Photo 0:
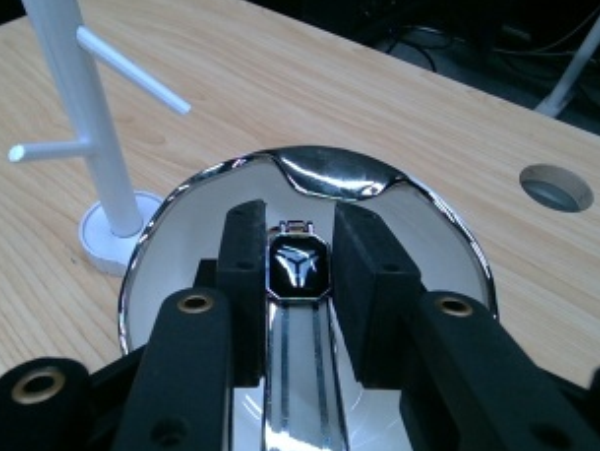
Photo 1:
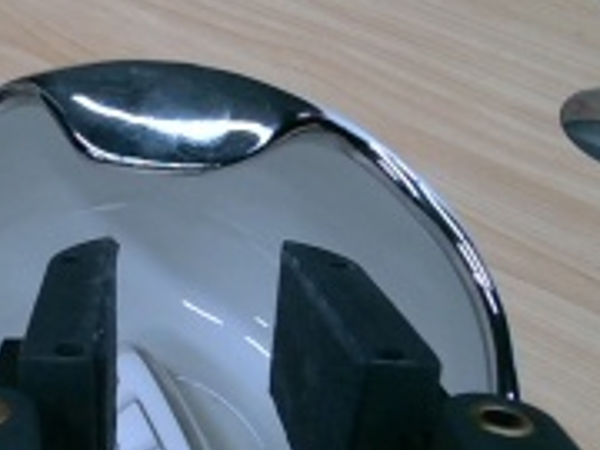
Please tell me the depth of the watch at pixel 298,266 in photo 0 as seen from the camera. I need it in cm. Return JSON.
{"result_cm": 10.5}

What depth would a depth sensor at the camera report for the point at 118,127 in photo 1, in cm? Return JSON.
{"result_cm": 11.8}

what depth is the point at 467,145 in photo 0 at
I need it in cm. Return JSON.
{"result_cm": 35.2}

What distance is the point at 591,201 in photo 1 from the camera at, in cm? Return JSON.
{"result_cm": 29.1}

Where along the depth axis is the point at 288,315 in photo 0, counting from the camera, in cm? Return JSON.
{"result_cm": 9.5}

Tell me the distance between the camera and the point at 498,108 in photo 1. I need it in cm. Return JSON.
{"result_cm": 31.9}

